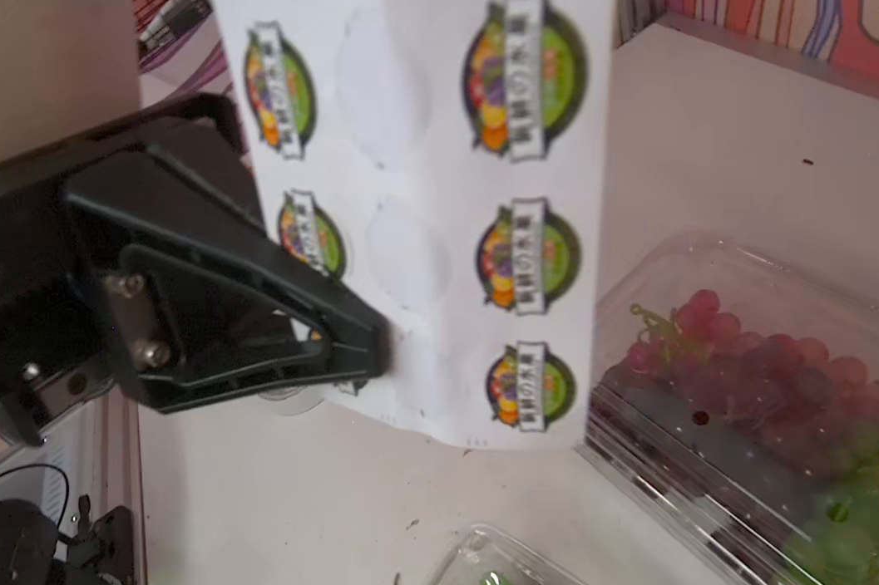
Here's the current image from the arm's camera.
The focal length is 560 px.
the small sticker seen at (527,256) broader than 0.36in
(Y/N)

Y.

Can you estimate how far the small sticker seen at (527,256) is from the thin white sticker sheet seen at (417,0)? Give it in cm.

4.7cm.

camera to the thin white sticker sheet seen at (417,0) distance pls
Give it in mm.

94mm.

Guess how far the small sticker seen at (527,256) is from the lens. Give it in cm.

11.3cm.

